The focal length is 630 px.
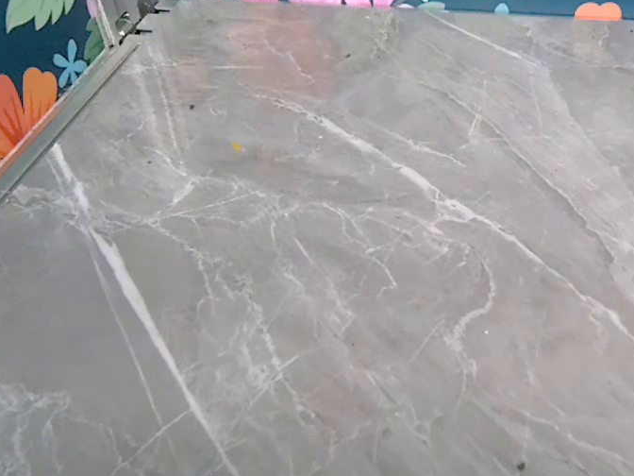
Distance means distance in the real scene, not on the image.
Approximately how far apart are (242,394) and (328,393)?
29mm

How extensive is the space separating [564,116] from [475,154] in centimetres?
5.7

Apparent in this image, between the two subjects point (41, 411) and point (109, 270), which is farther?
point (109, 270)

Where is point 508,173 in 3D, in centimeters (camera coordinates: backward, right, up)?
(-28.8, 9.1, 2.9)

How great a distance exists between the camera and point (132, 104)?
364 millimetres

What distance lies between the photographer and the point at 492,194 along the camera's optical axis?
0.28m

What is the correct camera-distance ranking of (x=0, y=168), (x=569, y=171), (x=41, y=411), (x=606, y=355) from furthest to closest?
(x=0, y=168)
(x=569, y=171)
(x=41, y=411)
(x=606, y=355)

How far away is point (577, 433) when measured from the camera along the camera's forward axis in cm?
19.8

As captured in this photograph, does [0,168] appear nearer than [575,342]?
No

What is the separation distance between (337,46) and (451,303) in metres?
0.20

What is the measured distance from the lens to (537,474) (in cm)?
19.2

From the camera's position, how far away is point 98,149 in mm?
338

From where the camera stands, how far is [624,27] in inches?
14.48

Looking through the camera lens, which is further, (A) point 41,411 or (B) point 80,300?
(B) point 80,300

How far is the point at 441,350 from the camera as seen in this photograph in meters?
0.23

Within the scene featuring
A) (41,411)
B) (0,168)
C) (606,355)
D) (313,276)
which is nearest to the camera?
(606,355)

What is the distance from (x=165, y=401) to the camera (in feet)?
0.76

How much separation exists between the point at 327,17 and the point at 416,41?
0.210 ft

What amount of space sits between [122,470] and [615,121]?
26.2cm

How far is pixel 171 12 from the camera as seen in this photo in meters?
0.43

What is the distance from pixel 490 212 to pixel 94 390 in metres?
0.16

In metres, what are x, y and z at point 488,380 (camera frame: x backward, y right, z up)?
(-0.216, 0.060, -0.045)

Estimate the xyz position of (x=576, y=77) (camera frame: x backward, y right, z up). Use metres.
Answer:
(-0.337, 0.149, 0.085)
